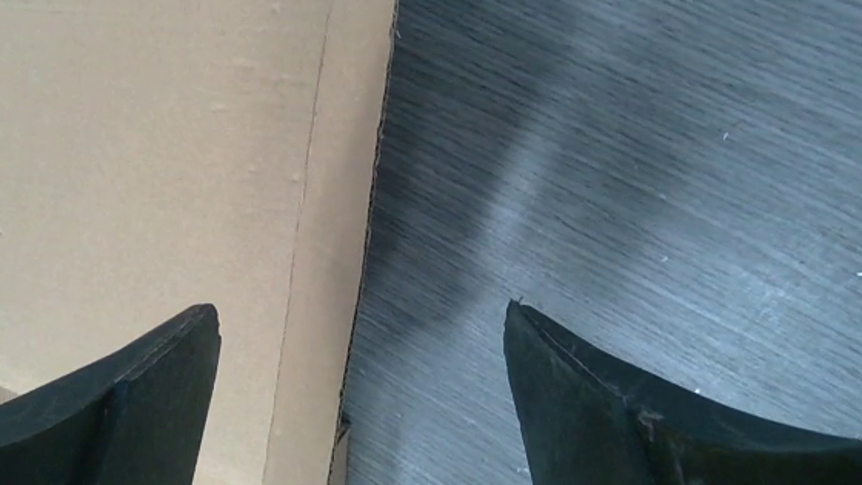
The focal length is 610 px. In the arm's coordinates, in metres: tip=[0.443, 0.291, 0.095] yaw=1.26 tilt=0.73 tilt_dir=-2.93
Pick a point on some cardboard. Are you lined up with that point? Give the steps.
Cardboard: at (134, 63)
Where the gripper would land, going straight down: (447, 239)
Gap right in the image ≈ -0.113 m
Gap up in the image ≈ 0.062 m
Image right, in the arm's axes = (cos(yaw), sin(yaw)) = (cos(1.26), sin(1.26)) = (0.306, 0.952)
Image up, in the arm's axes = (-sin(yaw), cos(yaw)) = (-0.952, 0.306)
Move = gap right × image right + gap up × image up = -0.113 × (0.306, 0.952) + 0.062 × (-0.952, 0.306) = (-0.094, -0.089) m
Target = tip + move = (0.443, 0.291) + (-0.094, -0.089) = (0.349, 0.202) m
Length of the move = √((-0.094)² + (-0.089)²) = 0.129 m
Lined up (within 0.02 m)? 0.129 ≥ 0.02, so no
